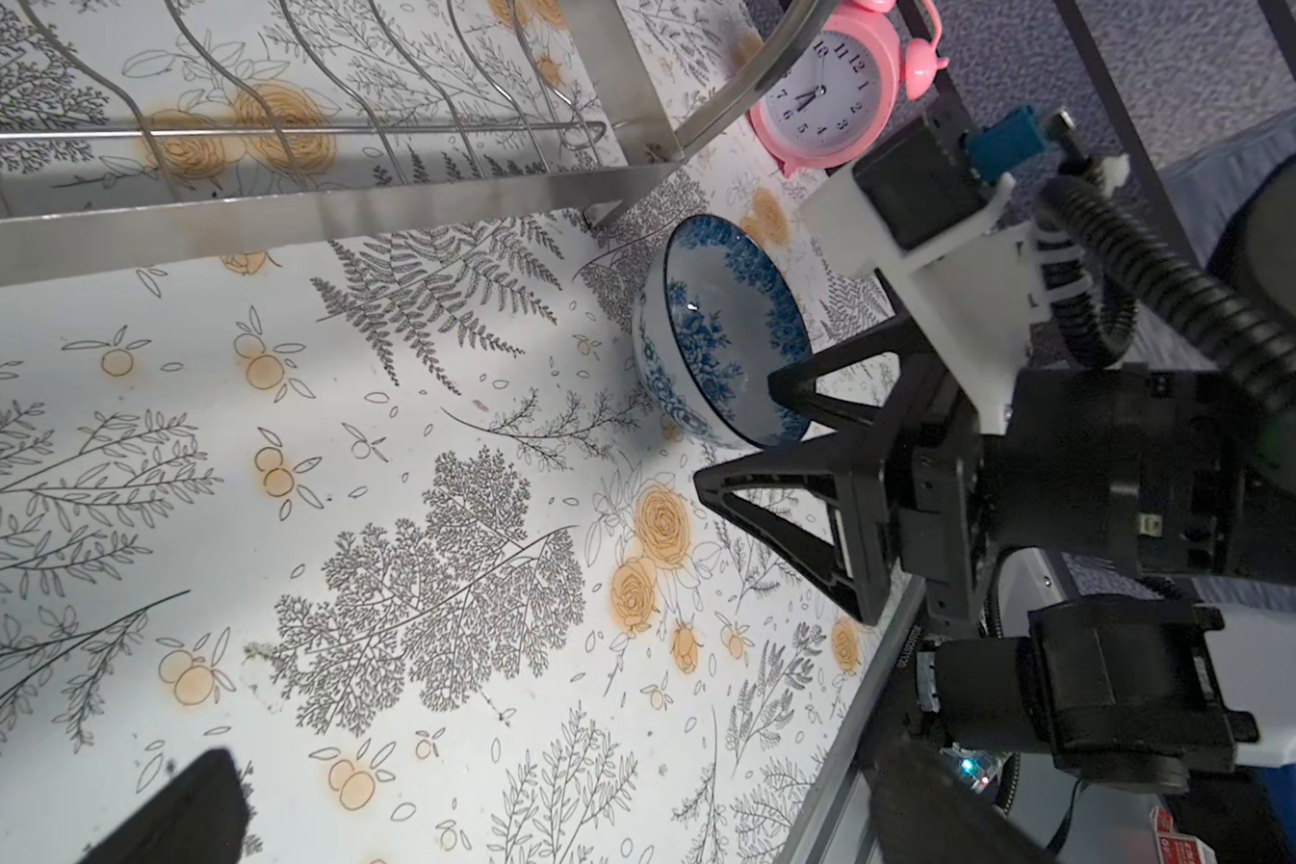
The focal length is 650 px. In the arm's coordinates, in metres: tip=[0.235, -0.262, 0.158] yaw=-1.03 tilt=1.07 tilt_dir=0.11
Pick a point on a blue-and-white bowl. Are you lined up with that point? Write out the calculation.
Blue-and-white bowl: at (719, 330)
Spot straight below the gripper: (273, 760)
Error right in the picture ~ 0.202 m
Error up in the picture ~ 0.202 m
Picture right, in the arm's axes = (cos(yaw), sin(yaw)) = (cos(-1.03), sin(-1.03)) = (0.515, -0.857)
Picture up, in the arm's axes = (-sin(yaw), cos(yaw)) = (0.857, 0.515)
Move = error right * picture right + error up * picture up = 0.202 * (0.515, -0.857) + 0.202 * (0.857, 0.515) = (0.277, -0.069) m
New position = tip + move = (0.235, -0.262) + (0.277, -0.069) = (0.512, -0.331) m
Distance to move = sqrt(0.277**2 + (-0.069)**2) = 0.285 m
Lined up (within 0.02 m)? 0.285 >= 0.02, so no
